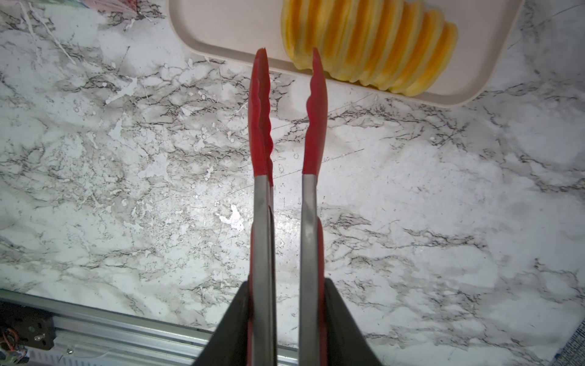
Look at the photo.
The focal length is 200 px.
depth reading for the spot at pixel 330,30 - 16 centimeters
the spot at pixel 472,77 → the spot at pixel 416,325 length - 30 centimeters
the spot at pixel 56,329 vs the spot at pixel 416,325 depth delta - 5 centimeters
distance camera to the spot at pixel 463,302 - 27 centimeters
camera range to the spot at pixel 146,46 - 21 centimeters
